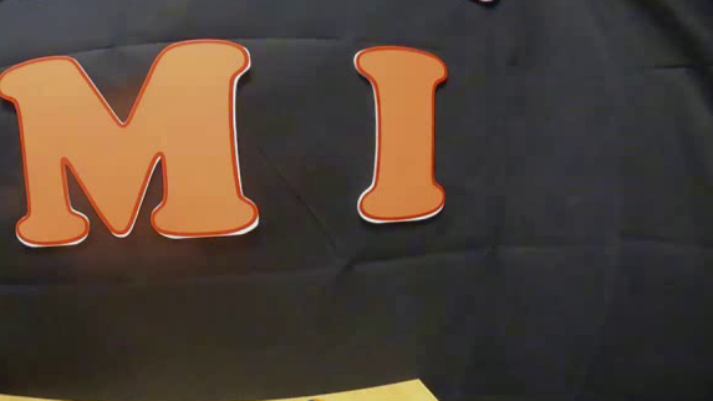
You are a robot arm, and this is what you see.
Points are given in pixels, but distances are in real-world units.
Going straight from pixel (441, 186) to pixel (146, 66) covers 53.4 cm.
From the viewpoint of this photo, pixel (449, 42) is 69.3 cm away.
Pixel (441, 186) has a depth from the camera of 72.2 cm.
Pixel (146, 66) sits 50.1 cm from the camera.
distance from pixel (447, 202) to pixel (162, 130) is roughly 50.4 cm
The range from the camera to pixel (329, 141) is 63.1 cm.
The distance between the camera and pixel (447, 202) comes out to 73.3 cm.
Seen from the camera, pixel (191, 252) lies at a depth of 57.1 cm.
